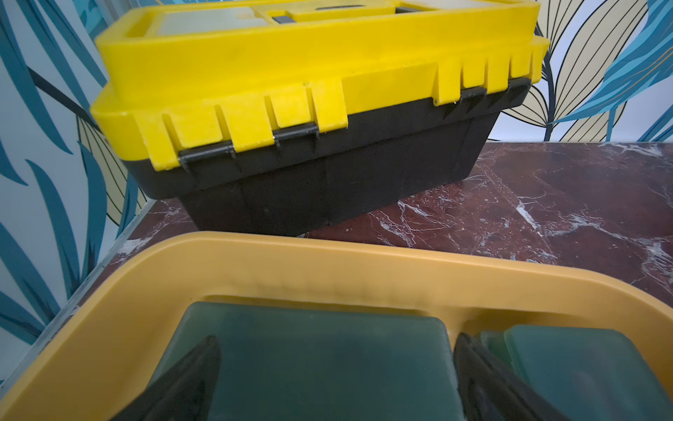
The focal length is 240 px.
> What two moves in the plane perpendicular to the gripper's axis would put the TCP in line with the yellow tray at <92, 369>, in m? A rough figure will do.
Left 0.14m, then down 0.05m.
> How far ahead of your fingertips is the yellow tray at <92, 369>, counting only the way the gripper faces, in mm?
21mm.
